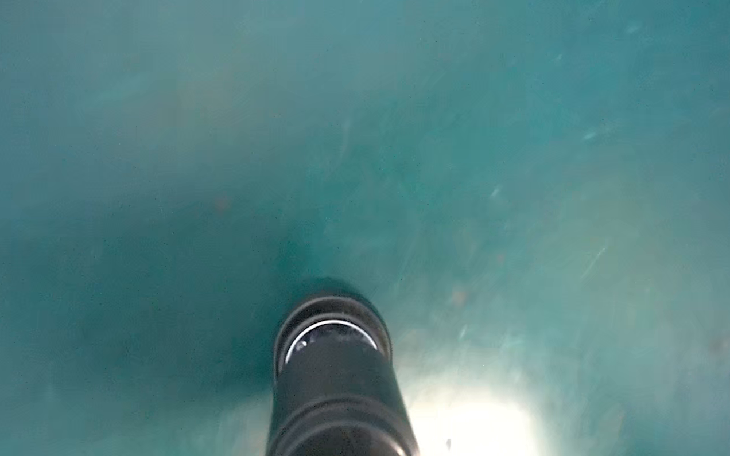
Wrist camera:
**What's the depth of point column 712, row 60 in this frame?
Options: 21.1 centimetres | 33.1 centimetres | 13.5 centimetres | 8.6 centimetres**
13.5 centimetres

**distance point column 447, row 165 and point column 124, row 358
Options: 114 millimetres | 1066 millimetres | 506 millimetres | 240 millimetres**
114 millimetres

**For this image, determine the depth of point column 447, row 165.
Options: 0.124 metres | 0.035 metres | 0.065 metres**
0.124 metres

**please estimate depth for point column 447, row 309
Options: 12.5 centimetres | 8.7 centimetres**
12.5 centimetres

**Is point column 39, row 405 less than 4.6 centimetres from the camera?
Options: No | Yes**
No

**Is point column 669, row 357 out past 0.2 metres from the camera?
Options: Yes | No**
No

